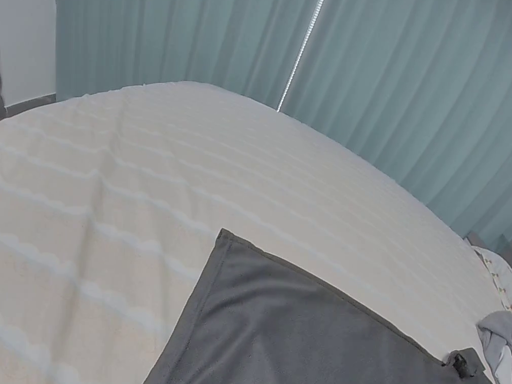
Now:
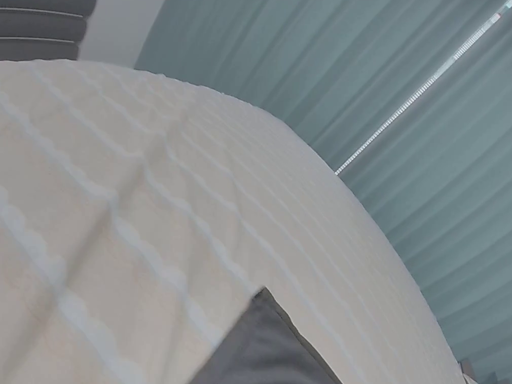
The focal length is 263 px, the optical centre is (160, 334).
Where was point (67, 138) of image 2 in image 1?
[37, 182]
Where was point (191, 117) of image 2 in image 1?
[123, 121]
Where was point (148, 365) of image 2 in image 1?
[152, 306]
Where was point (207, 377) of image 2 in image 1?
[196, 301]
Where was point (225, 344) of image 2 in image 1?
[204, 276]
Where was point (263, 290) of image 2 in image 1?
[222, 231]
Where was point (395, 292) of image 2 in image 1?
[365, 192]
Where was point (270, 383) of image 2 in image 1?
[249, 292]
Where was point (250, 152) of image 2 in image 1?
[184, 127]
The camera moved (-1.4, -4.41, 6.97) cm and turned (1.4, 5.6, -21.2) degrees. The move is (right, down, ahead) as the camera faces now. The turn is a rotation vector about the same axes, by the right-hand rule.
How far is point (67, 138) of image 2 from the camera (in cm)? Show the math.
Same point in image 1: (37, 182)
Lens distortion: too large to triangulate
Depth by eye ≈ 22.4 cm
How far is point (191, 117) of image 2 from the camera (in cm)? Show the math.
Same point in image 1: (123, 121)
Lens distortion: too large to triangulate
Depth by eye ≈ 39.0 cm
